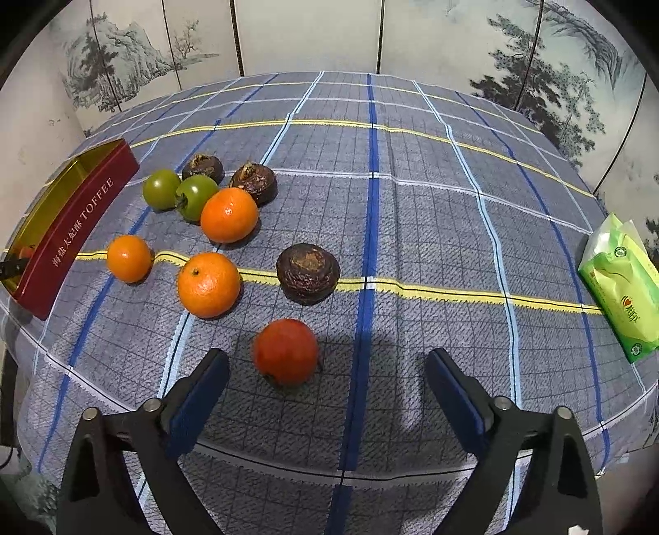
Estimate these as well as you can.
Depth of the spot at x=335, y=305 from the viewer? Roughly is fine.
=> 15 cm
Given the spot at x=445, y=438 and the spot at x=406, y=222, return the one closer to the camera.
=> the spot at x=445, y=438
I'm trying to figure out how much farther back the spot at x=293, y=129 is than the spot at x=115, y=320. Any idea? Roughly is fine.
=> 12 cm
Tell me which of the spot at x=468, y=276 and the spot at x=310, y=365 sits nearer to the lens.
=> the spot at x=310, y=365
From the spot at x=445, y=438, how far is the spot at x=293, y=129? Roughly is fine.
=> 32 cm
